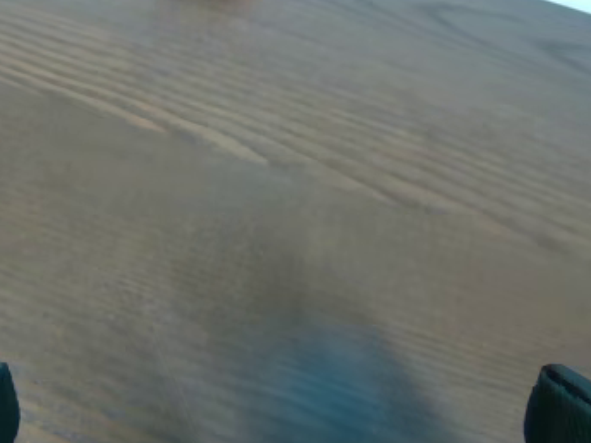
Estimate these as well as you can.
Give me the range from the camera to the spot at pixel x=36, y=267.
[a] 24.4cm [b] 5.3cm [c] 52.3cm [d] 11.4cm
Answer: a
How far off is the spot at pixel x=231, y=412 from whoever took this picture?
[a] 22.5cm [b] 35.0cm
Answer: a
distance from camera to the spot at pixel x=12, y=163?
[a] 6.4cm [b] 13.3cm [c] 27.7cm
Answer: c
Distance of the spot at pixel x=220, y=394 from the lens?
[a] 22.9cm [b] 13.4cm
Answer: a
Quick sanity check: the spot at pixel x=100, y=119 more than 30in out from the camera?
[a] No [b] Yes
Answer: a
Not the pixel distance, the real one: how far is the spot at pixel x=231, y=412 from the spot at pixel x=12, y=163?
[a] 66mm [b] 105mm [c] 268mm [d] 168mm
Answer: d
